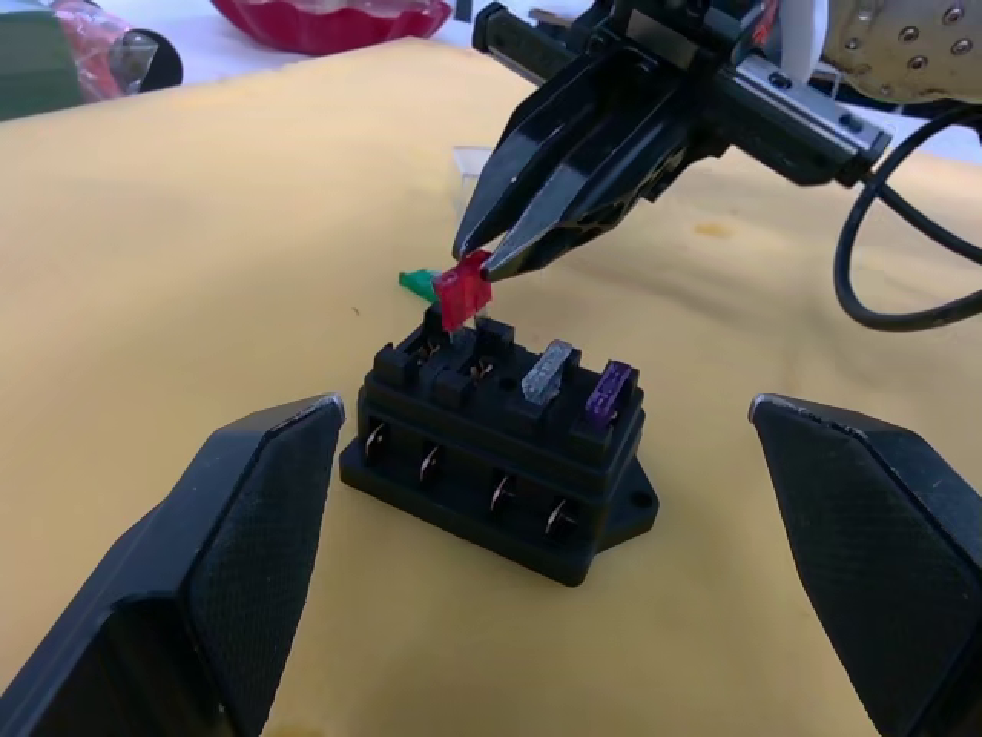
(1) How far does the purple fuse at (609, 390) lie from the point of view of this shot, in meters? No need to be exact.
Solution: Approximately 0.13 meters
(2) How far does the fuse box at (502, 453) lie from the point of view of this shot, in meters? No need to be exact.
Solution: Approximately 0.14 meters
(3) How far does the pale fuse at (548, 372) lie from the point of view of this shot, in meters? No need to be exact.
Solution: Approximately 0.14 meters
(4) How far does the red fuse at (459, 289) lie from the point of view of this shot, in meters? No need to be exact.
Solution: Approximately 0.14 meters
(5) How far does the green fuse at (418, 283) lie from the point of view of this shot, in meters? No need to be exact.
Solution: Approximately 0.22 meters
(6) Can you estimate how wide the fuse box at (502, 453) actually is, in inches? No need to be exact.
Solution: Approximately 2 inches
